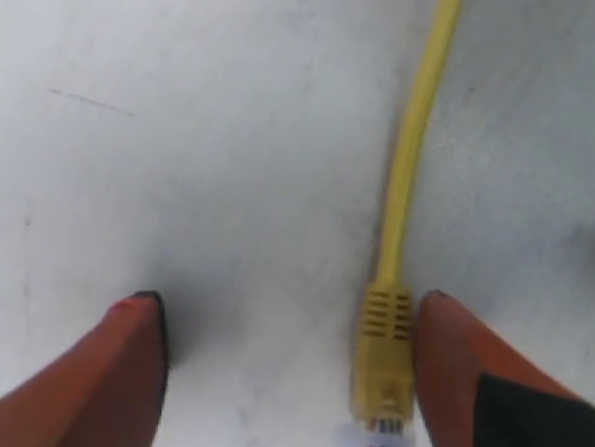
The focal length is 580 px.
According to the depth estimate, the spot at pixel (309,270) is 13 centimeters from the camera.
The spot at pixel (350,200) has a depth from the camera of 13 centimeters.
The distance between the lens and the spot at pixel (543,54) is 14 centimeters.
